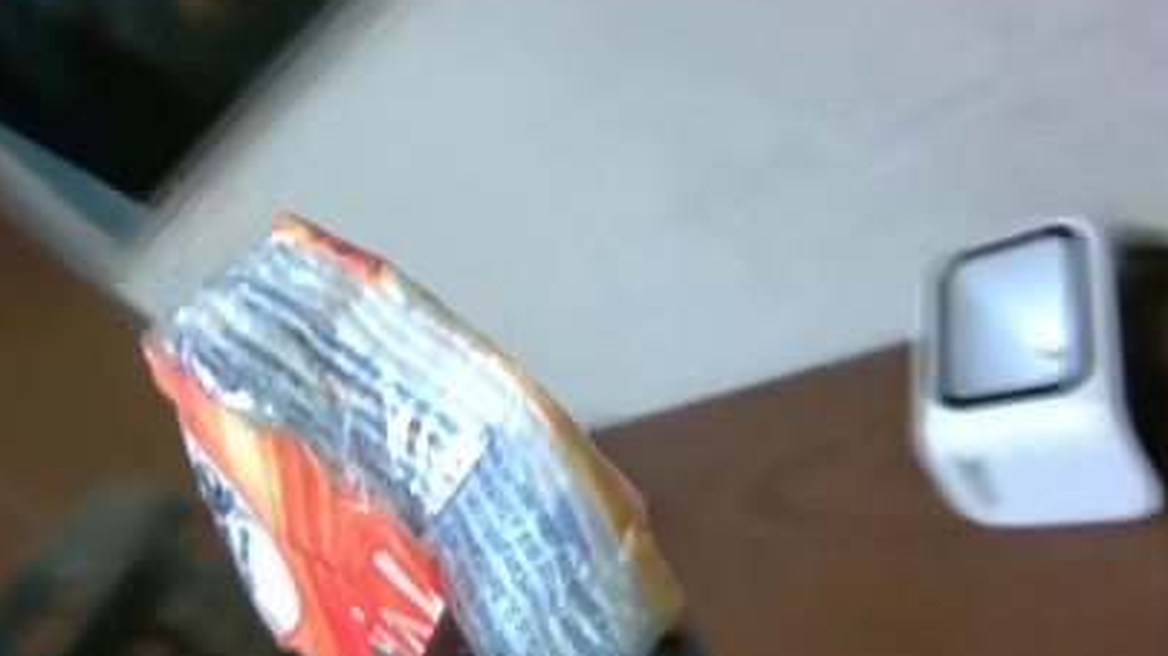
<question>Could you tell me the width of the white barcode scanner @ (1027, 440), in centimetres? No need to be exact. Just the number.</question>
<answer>9</answer>
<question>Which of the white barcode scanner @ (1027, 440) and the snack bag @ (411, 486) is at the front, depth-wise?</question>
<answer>snack bag</answer>
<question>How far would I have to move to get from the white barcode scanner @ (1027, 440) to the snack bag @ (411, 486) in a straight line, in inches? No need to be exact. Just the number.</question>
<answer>15</answer>
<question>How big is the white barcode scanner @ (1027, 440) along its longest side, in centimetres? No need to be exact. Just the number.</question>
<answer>13</answer>
